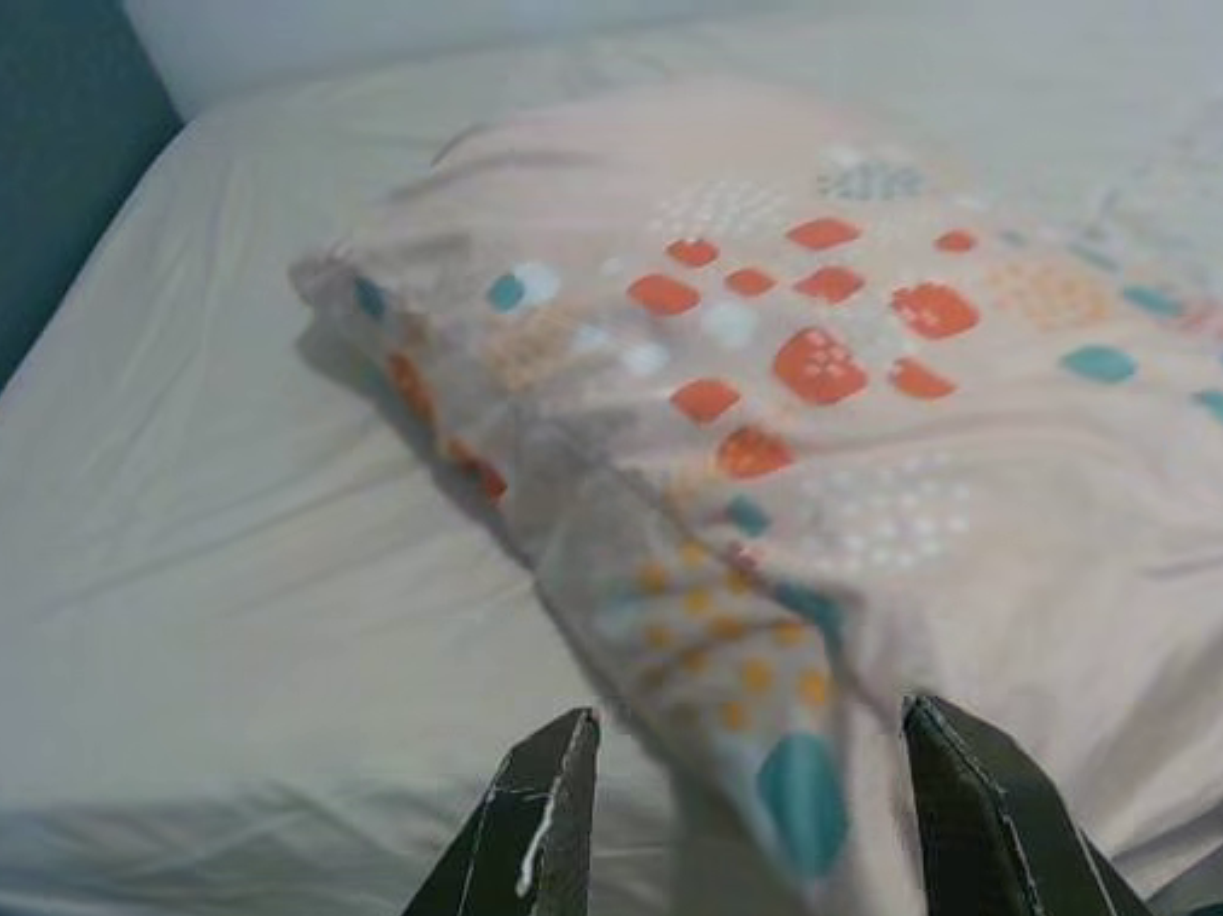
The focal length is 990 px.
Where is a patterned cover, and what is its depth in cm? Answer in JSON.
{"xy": [827, 441], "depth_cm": 39.3}
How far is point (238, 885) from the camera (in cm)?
51.7
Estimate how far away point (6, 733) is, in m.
0.535
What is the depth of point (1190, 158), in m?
0.744
